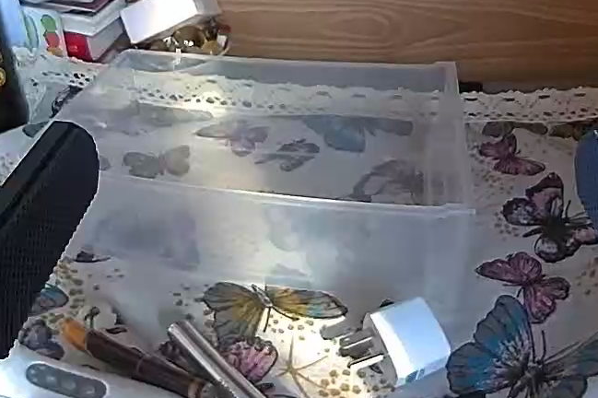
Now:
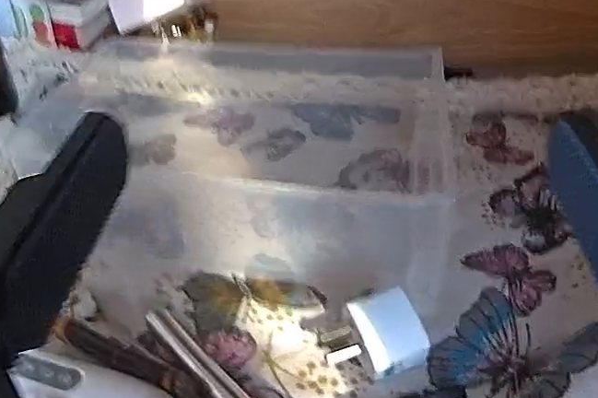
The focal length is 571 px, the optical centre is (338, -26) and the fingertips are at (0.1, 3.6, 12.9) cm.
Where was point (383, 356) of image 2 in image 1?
[406, 364]
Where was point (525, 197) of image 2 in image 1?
[537, 207]
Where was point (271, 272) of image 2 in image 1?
[290, 282]
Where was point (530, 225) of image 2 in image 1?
[542, 234]
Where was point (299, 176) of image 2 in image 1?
[314, 188]
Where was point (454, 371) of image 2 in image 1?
[473, 378]
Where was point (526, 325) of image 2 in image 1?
[541, 332]
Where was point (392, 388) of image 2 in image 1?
[413, 394]
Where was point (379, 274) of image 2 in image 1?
[397, 283]
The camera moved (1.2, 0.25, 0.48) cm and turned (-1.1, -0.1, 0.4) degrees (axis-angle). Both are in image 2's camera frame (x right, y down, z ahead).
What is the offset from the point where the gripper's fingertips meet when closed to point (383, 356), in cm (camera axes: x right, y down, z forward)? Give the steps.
In image 1: (406, 364)
Lens distortion: too large to triangulate
Depth: about 21.0 cm
Right of the camera: about 2.0 cm
Down from the camera: about 16.9 cm
From the fingertips = (right, down, depth) - fingertips = (2.0, 16.9, 21.0) - (0.1, 3.6, 12.9) = (1.9, 13.3, 8.1) cm
Between the fingers? no
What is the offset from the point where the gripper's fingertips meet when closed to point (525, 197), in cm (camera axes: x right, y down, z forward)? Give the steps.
In image 1: (537, 207)
Lens distortion: too large to triangulate
Depth: about 34.0 cm
Right of the camera: about 12.3 cm
Down from the camera: about 14.7 cm
From the fingertips = (right, down, depth) - fingertips = (12.3, 14.7, 34.0) - (0.1, 3.6, 12.9) = (12.2, 11.1, 21.1) cm
Between the fingers? no
